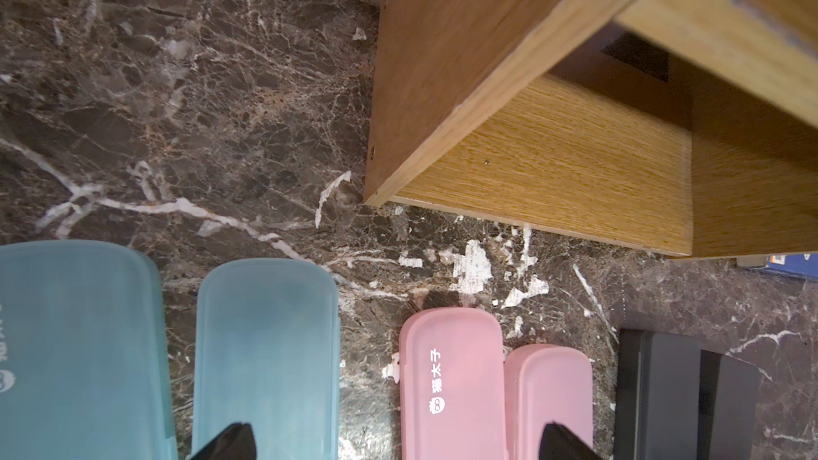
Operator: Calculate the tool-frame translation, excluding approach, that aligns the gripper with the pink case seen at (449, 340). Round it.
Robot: 4 cm right, then 5 cm down
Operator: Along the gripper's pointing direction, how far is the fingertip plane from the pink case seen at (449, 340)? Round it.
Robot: 10 cm
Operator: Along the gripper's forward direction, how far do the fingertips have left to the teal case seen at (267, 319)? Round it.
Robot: 8 cm
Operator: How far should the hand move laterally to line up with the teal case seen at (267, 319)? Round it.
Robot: 7 cm left
